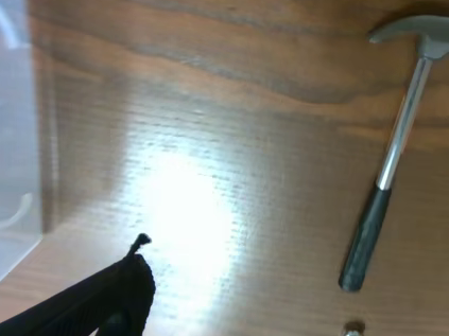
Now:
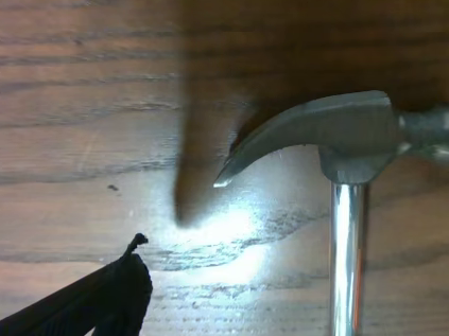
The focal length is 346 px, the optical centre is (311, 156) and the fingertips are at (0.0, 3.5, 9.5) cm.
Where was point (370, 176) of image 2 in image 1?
[441, 55]
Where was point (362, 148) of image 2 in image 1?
[441, 39]
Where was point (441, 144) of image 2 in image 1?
out of view
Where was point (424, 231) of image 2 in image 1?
[448, 107]
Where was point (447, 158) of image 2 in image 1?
out of view
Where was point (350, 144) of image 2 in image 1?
[437, 36]
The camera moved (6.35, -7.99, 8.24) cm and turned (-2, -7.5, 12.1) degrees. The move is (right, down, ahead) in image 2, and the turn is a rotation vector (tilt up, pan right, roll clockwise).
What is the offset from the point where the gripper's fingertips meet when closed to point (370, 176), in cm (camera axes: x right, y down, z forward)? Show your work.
In image 1: (441, 55)
Lens distortion: small
With the camera's turn undone = (441, 55) rotated by (2, 7.5, -12.1) degrees = (470, 4)
Shift in y = 4 - 176 = -172 px
Pixels from centre = 4 - 156 = -152 px
Depth = (focal length · move down - pixels from centre · move ahead) / shift = (346 · (-7.99) - (-152) · 8.24) / (-172) = (-2764.54 - (-1252.48)) / (-172) = -1512.06 / (-172) = 8.8 cm
Right of the camera = (x - centre x) · depth / focal length = (370 - 311) · 8.8 / 346 = 1.5 cm
Down from the camera = (y - centre y) · depth / focal length = (176 - 156) · 8.8 / 346 = 0.5 cm
Offset = (right, down, depth) - fingertips = (1.5, 0.5, 8.8) - (0.0, 3.5, 9.5) = (1.5, -3.0, -0.7) cm
Would closing now pinch that exact spot? no
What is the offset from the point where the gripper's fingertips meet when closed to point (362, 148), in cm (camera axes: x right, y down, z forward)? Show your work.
In image 1: (441, 39)
Lens distortion: small
With the camera's turn undone = (441, 39) rotated by (2, 7.5, -12.1) degrees = (466, -13)
Shift in y = -13 - 148 = -161 px
Pixels from centre = -13 - 156 = -169 px
Depth = (focal length · move down - pixels from centre · move ahead) / shift = (346 · (-7.99) - (-169) · 8.24) / (-161) = (-2764.54 - (-1392.56)) / (-161) = -1371.98 / (-161) = 8.5 cm
Right of the camera = (x - centre x) · depth / focal length = (362 - 311) · 8.5 / 346 = 1.3 cm
Down from the camera = (y - centre y) · depth / focal length = (148 - 156) · 8.5 / 346 = -0.2 cm
Offset = (right, down, depth) - fingertips = (1.3, -0.2, 8.5) - (0.0, 3.5, 9.5) = (1.3, -3.7, -1.0) cm
Would closing now pinch that exact spot? no
